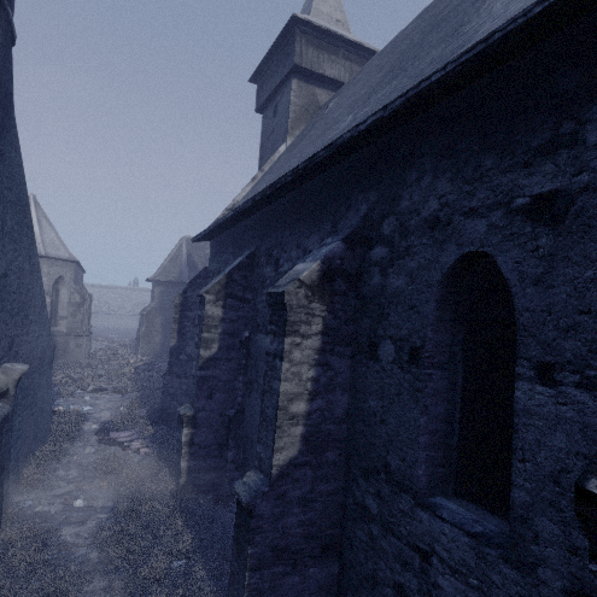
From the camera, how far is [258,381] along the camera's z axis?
28.5ft

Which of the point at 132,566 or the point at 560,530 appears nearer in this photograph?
the point at 560,530

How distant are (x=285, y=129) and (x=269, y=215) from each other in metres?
7.56

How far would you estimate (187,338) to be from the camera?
1350 cm

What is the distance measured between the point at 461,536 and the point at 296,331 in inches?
112

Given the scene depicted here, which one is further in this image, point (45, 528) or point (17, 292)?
point (17, 292)

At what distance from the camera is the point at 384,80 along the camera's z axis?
757 cm

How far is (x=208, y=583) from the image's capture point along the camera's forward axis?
599cm

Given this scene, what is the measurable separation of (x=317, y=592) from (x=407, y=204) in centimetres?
540

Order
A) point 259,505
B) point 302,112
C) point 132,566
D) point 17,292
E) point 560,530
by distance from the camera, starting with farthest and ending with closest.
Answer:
point 302,112
point 17,292
point 132,566
point 259,505
point 560,530

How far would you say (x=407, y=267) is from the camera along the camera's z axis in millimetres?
4799

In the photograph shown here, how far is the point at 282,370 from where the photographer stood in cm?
517

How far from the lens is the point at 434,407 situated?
4478mm

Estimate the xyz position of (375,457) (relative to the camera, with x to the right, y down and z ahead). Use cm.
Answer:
(97, 204, 499)

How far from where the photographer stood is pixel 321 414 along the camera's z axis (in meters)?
5.43

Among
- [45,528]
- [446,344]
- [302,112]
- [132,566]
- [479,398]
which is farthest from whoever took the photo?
[302,112]

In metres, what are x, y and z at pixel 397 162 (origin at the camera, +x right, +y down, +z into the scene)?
(1.25, -1.74, 5.13)

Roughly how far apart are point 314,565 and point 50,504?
6.57 m

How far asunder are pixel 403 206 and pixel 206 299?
5464mm

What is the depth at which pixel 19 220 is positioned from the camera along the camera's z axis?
25.6ft

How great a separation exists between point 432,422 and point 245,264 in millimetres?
6148

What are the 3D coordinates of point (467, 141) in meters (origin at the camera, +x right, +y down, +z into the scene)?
(1.72, -1.61, 4.19)

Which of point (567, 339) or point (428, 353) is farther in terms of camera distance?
point (428, 353)
